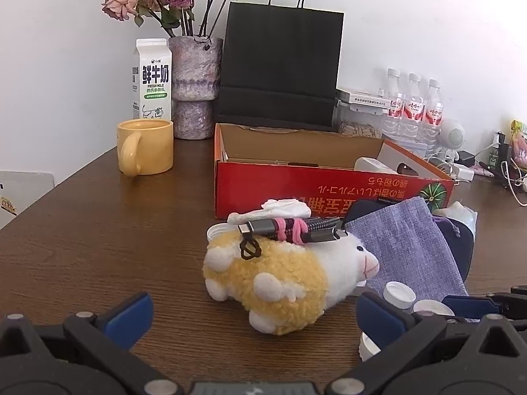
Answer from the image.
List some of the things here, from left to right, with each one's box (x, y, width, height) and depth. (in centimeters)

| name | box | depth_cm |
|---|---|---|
| yellow mug | [117, 119, 56, 58] | 47.0 |
| milk carton | [132, 39, 40, 81] | 59.6 |
| stone vase | [169, 36, 54, 104] | 63.4 |
| plush hamster toy | [203, 231, 176, 104] | 19.7 |
| white round cap | [207, 223, 31, 18] | 32.5 |
| red cardboard box | [214, 124, 240, 95] | 34.7 |
| black paper bag | [217, 3, 126, 126] | 64.1 |
| purple cloth | [345, 197, 123, 104] | 27.8 |
| white round cap | [383, 281, 33, 29] | 25.2 |
| plastic water bottle | [385, 68, 19, 49] | 72.0 |
| plastic water bottle | [403, 73, 22, 49] | 71.2 |
| plastic water bottle | [425, 79, 18, 47] | 71.0 |

